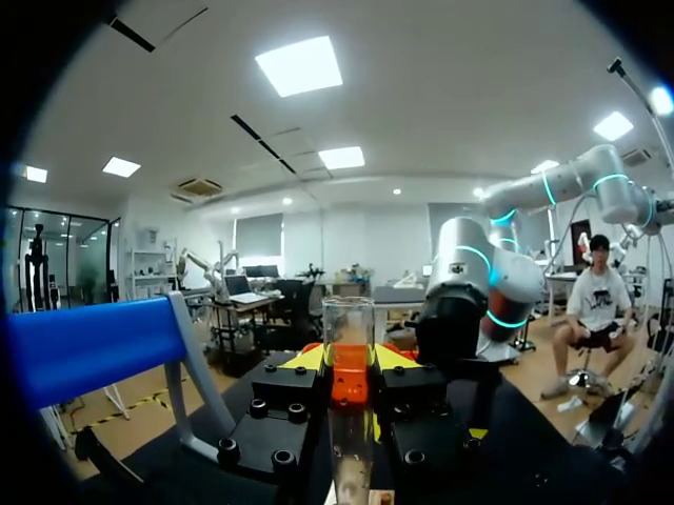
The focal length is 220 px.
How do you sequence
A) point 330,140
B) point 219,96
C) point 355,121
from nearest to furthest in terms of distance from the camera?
1. point 219,96
2. point 355,121
3. point 330,140

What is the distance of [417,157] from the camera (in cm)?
298.0

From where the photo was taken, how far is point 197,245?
4.48m

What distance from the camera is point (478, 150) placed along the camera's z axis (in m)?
2.54

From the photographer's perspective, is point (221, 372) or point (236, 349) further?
point (236, 349)

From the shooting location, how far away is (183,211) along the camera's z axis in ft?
13.29

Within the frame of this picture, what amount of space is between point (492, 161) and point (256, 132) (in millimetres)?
3444

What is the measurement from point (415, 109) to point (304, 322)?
7.672ft

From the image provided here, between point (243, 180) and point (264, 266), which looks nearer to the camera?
point (243, 180)

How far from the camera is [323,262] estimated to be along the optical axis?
208.89 inches

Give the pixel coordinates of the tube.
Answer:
[349, 409]

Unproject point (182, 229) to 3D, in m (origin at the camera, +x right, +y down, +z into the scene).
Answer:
(-3.743, -0.763, 4.013)

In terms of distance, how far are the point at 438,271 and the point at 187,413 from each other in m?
1.86

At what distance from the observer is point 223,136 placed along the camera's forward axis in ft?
6.66

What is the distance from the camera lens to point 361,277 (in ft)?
13.15

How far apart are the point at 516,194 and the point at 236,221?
6428mm

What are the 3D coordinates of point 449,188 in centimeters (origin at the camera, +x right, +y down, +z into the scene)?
(201.1, -149.3, 397.6)

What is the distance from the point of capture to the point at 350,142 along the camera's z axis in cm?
259.2
